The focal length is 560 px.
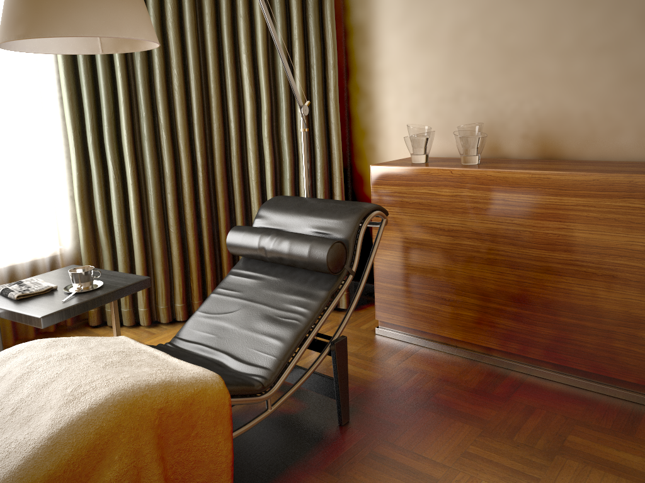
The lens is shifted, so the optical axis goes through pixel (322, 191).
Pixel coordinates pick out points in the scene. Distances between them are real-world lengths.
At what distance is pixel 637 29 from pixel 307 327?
184 cm

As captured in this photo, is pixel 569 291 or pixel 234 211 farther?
pixel 234 211

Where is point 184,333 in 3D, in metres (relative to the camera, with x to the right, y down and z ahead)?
(-0.54, 0.55, 2.18)

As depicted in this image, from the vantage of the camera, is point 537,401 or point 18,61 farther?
point 18,61

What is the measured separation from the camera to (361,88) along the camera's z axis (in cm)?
327

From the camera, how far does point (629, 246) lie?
2.08 meters

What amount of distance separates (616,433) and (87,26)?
7.12ft

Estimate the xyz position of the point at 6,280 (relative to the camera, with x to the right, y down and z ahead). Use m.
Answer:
(-1.63, 0.46, 2.88)

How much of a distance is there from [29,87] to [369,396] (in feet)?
7.63

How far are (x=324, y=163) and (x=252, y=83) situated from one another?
1.98 feet

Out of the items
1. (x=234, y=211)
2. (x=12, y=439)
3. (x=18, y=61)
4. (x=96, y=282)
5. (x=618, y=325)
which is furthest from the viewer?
(x=234, y=211)

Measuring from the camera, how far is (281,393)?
93.1 inches

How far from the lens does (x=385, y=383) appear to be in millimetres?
2402

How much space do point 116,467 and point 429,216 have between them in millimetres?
1698

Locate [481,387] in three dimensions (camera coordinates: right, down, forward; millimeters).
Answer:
(667, 824, 2332)

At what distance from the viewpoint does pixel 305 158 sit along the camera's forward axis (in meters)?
2.68

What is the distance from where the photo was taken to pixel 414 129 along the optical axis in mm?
2709

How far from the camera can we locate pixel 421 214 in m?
2.63

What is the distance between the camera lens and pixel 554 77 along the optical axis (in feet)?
8.47

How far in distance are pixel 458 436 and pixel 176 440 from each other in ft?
3.41

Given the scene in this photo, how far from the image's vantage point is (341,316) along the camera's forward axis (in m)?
3.20

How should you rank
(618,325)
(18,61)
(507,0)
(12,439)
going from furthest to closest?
(18,61) > (507,0) > (618,325) > (12,439)

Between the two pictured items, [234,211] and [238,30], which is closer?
[238,30]
